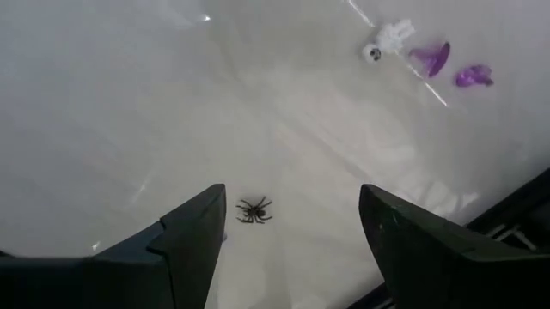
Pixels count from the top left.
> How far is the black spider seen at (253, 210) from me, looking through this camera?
25.1 centimetres
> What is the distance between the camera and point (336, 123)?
21.2 centimetres
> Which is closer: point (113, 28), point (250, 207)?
Point (113, 28)
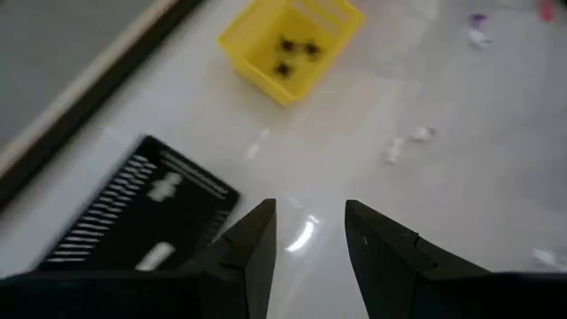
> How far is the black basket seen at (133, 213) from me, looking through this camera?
29.7 centimetres
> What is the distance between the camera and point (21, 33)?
107.6 centimetres
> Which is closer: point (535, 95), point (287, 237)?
Point (287, 237)
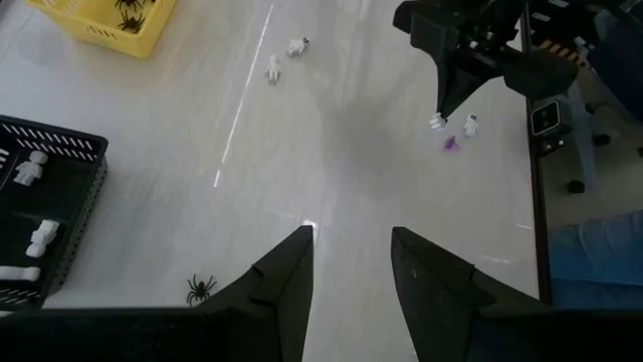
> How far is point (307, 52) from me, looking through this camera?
44.6 centimetres
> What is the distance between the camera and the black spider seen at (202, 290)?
33.2 centimetres
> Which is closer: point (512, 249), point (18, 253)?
Point (18, 253)
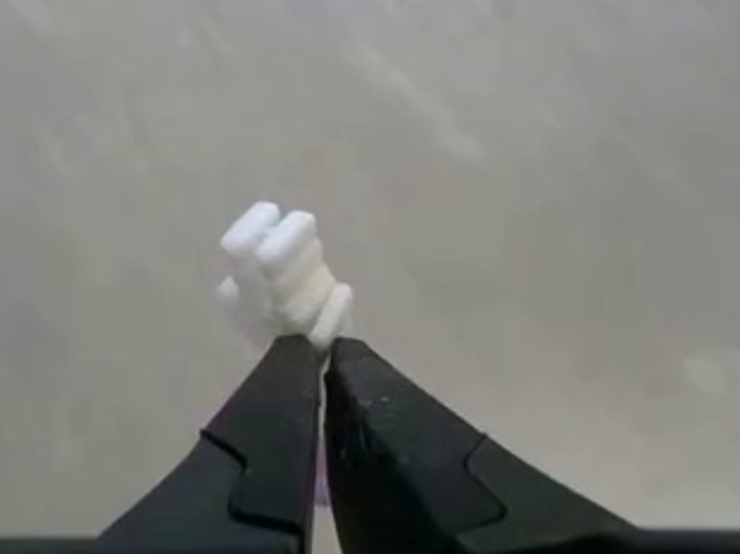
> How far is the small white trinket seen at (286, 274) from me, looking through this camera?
10.2 centimetres
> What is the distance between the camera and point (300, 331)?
10.6 centimetres
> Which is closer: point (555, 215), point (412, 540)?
Point (412, 540)
